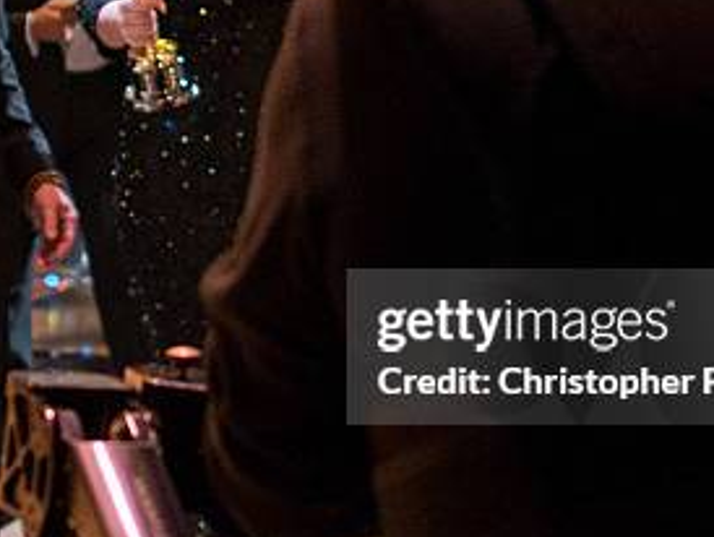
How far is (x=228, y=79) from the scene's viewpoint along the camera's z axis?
420cm

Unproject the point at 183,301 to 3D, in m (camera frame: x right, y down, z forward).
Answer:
(-0.27, 0.05, 4.29)

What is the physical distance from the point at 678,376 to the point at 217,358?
0.28m

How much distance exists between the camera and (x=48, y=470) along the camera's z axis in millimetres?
1808

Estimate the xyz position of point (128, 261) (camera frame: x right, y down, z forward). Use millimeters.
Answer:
(-365, -10, 4381)

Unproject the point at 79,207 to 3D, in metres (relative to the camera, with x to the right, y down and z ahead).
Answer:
(-0.60, -0.13, 5.87)

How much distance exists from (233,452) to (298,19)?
280 millimetres

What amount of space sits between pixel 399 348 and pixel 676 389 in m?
0.17

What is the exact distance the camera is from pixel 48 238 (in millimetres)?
4216

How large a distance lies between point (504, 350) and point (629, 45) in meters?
0.21

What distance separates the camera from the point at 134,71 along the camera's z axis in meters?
4.27

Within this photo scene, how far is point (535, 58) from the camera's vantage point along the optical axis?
5.03 ft

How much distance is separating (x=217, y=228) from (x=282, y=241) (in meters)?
2.61

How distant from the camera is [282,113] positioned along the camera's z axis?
163cm

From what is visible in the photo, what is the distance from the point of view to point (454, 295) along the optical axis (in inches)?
63.9

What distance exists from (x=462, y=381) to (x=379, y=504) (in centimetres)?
11

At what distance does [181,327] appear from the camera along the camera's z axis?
14.0ft

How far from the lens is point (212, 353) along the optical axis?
171 cm
